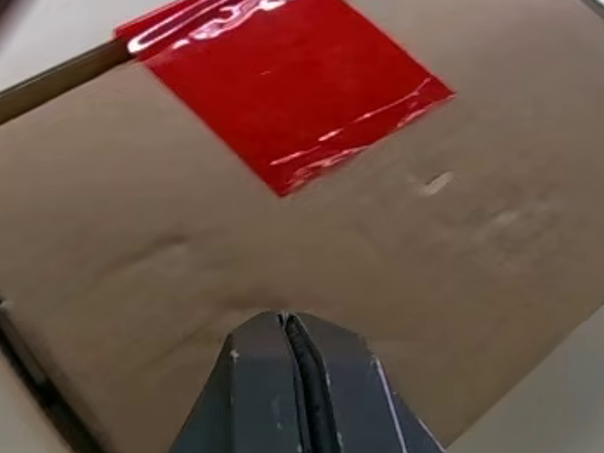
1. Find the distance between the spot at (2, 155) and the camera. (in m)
roughly 0.119m
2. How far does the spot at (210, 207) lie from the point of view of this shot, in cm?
roughly 11.9cm
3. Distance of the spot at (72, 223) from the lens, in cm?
roughly 11.3cm
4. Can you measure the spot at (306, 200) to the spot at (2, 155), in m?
roughly 0.055m
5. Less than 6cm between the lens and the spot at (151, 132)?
nope
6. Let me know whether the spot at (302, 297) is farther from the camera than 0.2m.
nope
